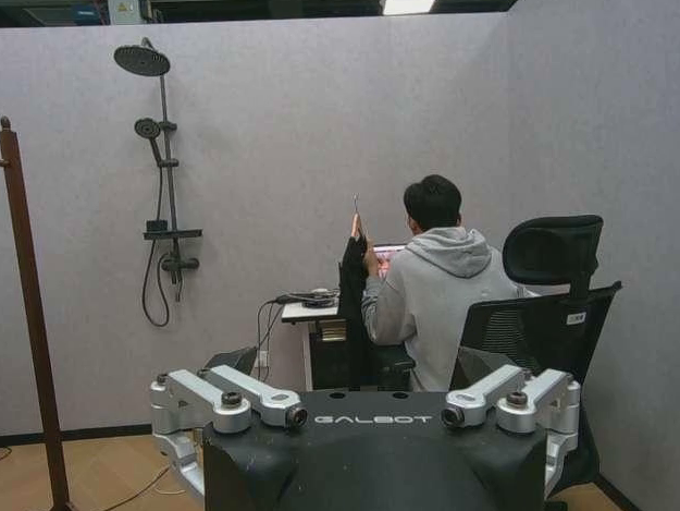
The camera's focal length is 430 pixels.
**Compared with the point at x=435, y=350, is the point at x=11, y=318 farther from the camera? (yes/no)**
yes

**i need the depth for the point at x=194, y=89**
2.22 m

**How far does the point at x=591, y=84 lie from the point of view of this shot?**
1.64 m

